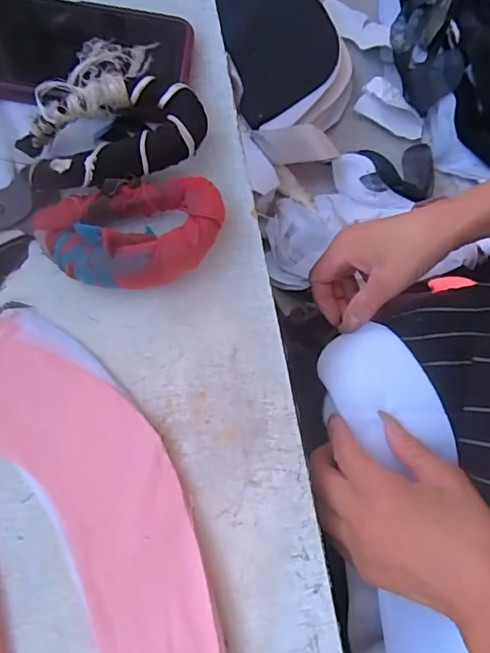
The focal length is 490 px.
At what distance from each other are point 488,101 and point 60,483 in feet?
2.590

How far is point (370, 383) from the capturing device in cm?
35.4

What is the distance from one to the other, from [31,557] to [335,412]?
0.206 m

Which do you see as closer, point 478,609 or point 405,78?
point 478,609

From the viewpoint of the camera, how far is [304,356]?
0.678 m

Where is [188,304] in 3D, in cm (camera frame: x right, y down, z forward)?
(-3.5, -1.4, 30.6)

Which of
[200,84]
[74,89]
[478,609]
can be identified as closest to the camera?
[478,609]

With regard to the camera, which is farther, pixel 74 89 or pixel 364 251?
pixel 364 251

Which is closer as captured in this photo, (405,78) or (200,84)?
(200,84)

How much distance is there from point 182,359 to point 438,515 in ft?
0.552

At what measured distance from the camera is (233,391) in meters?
0.297

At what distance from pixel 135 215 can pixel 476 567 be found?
0.273m

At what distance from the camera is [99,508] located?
27.0 cm

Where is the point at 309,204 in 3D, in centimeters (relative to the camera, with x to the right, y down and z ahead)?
(10.2, -19.5, 77.6)

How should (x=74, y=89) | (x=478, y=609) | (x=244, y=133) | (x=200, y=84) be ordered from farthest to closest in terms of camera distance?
(x=244, y=133)
(x=200, y=84)
(x=74, y=89)
(x=478, y=609)

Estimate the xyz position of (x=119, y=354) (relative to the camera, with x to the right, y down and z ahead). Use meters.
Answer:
(-0.075, 0.016, 0.300)

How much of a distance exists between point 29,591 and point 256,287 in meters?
0.210

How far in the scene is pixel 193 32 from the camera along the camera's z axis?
338 millimetres

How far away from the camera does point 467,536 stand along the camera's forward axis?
26.4cm

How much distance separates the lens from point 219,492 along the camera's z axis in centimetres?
28.6

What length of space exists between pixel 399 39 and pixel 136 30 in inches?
22.12

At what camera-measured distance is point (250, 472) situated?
0.946 feet

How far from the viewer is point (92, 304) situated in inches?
12.05
